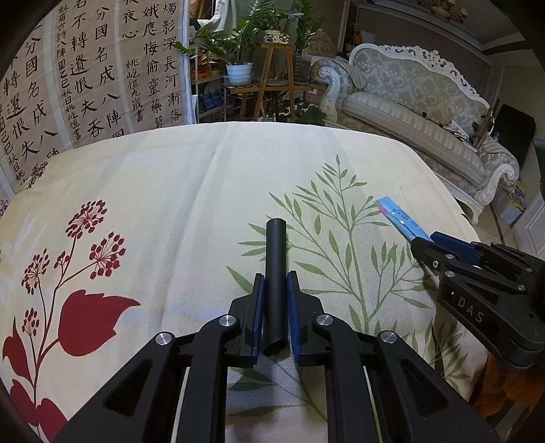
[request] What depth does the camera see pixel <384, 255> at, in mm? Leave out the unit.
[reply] 148
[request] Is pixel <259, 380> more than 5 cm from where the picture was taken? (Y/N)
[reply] Y.
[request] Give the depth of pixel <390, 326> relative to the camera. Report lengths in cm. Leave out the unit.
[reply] 11.1
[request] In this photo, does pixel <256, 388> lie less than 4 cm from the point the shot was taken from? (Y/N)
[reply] N.
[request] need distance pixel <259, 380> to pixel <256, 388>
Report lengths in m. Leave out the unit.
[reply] 0.005
